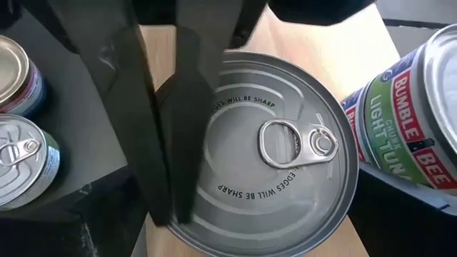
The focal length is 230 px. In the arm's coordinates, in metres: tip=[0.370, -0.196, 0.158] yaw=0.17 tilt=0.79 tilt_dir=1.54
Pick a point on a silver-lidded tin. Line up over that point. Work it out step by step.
Silver-lidded tin: at (275, 149)
Where the gripper would land: (249, 168)
Gap right in the picture ≈ 0.005 m
Gap up in the picture ≈ 0.003 m
Picture right, in the arm's axes = (cos(yaw), sin(yaw)) = (cos(0.17), sin(0.17)) = (0.986, 0.169)
Picture up, in the arm's axes = (-sin(yaw), cos(yaw)) = (-0.169, 0.986)
Move = gap right * picture right + gap up * picture up = 0.005 * (0.986, 0.169) + 0.003 * (-0.169, 0.986) = (0.004, 0.004) m
Target = tip + move = (0.370, -0.196) + (0.004, 0.004) = (0.374, -0.192) m
Length of the move = sqrt(0.004^2 + 0.004^2) = 0.006 m
Lined up to begin with (within 0.02 m)? 0.006 < 0.02, so yes
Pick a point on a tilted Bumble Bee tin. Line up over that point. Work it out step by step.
Tilted Bumble Bee tin: at (410, 122)
Where the gripper would land: (249, 168)
Gap right in the picture ≈ 0.055 m
Gap up in the picture ≈ 0.012 m
Picture right, in the arm's axes = (cos(yaw), sin(yaw)) = (cos(0.17), sin(0.17)) = (0.986, 0.169)
Picture up, in the arm's axes = (-sin(yaw), cos(yaw)) = (-0.169, 0.986)
Move = gap right * picture right + gap up * picture up = 0.055 * (0.986, 0.169) + 0.012 * (-0.169, 0.986) = (0.052, 0.021) m
Target = tip + move = (0.370, -0.196) + (0.052, 0.021) = (0.422, -0.175) m
Length of the move = sqrt(0.052^2 + 0.021^2) = 0.056 m
Lined up to begin with (within 0.02 m)? 0.056 >= 0.02, so no
